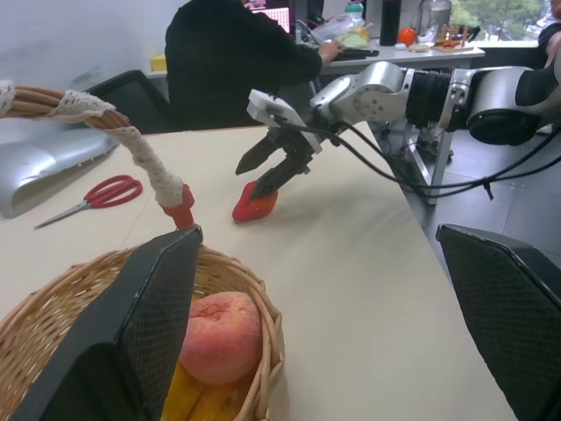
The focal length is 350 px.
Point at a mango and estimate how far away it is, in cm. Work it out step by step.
Location: (255, 203)
Opposite edges: (240, 197), (270, 213)
Apparent size = sqrt((270 - 240)^2 + (213 - 197)^2) = 34 px
Actual size ≈ 4.7 cm
Depth = focal length * actual size / apparent size = 350 * 4.7 / 34 = 48.4 cm
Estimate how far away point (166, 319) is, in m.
0.072
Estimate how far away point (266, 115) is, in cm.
38.6
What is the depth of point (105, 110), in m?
0.172
